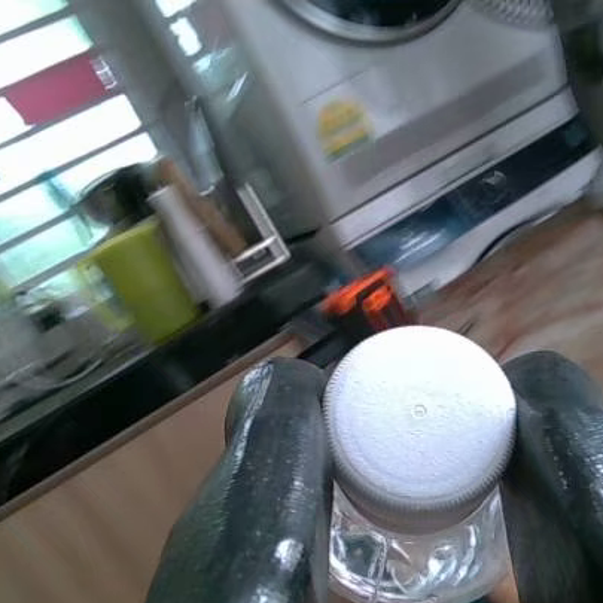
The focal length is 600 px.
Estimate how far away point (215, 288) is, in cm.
104.0
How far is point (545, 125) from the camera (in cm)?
104.2
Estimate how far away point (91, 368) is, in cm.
114.5
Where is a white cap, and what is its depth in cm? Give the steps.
Position in the image: (417, 401)
Opposite edges: (419, 326), (419, 532)
Span in the image = 532 - 326 = 206 px
Real span ≈ 3.1 cm
Depth = focal length * real span / span in the image = 600 * 3.1 / 206 = 9.0 cm
